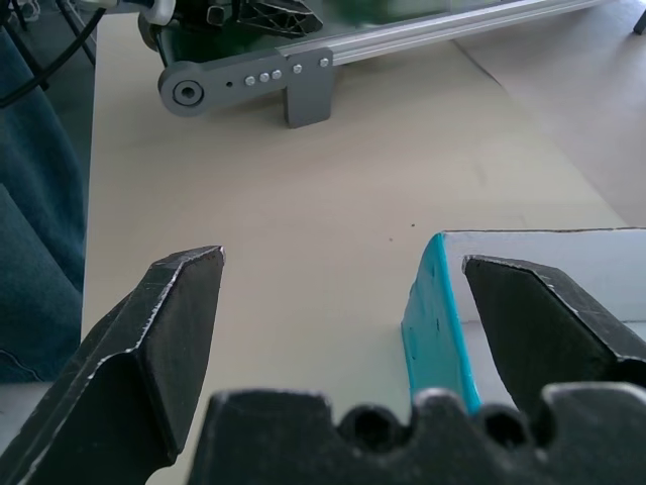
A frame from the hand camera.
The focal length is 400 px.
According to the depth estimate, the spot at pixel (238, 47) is 11.7 in from the camera.
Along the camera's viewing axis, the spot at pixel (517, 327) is 3.2 in out.
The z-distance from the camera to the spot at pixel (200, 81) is 11.0 in.
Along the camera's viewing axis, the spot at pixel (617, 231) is 7.0 in out.
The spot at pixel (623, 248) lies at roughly 7.3 in from the camera.
